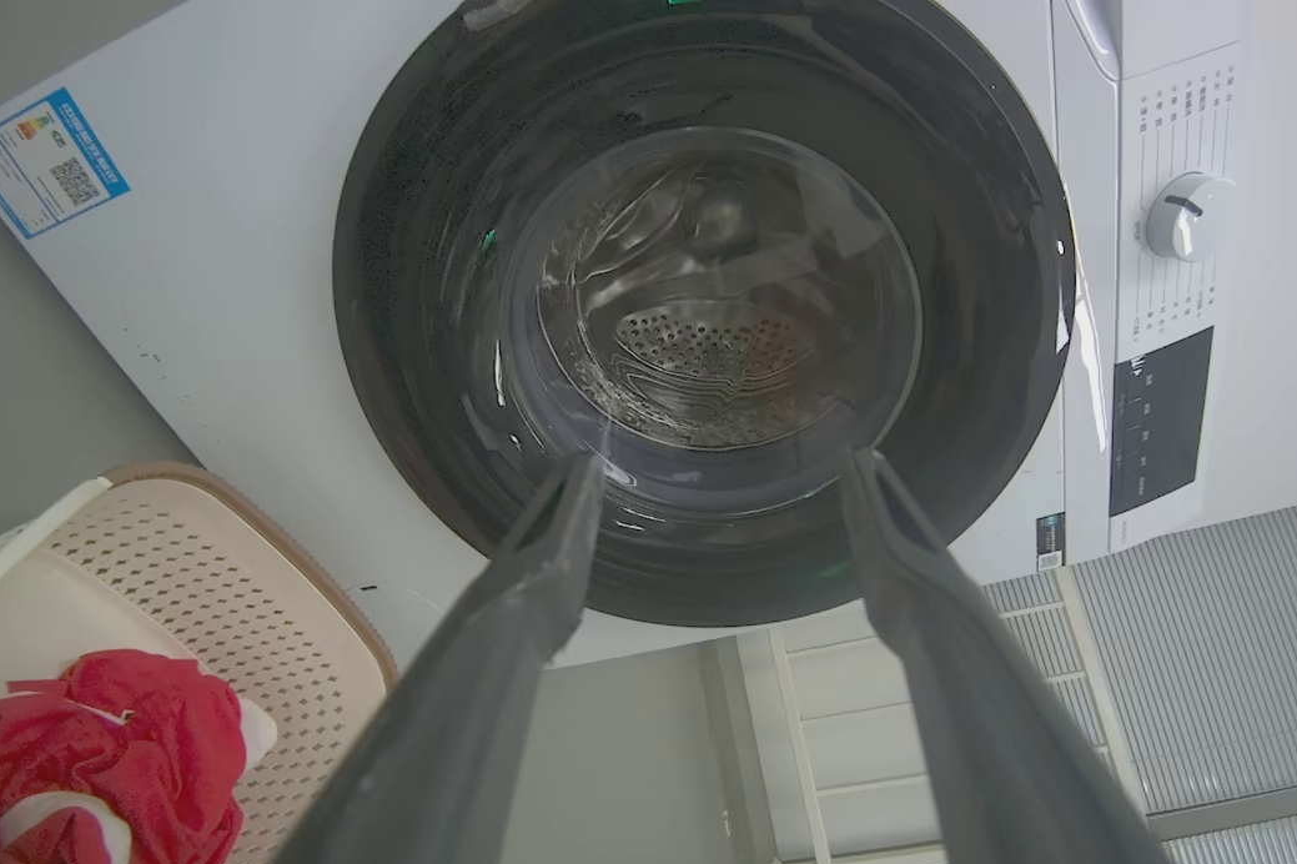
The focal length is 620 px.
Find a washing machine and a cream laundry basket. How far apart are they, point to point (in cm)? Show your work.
Washing machine: pixel (700, 239), depth ≈ 44.9 cm
Cream laundry basket: pixel (156, 569), depth ≈ 43.9 cm
Difference in the image plane ≈ 47.0 cm
Depth difference = 44.9 - 43.9 = 1.0 cm
Distance = √(difference in the image plane² + depth difference²) = √(47.0² + 1.0²) = 47.0 cm
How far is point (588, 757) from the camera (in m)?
1.064
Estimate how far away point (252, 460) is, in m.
0.509
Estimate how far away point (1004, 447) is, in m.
0.444
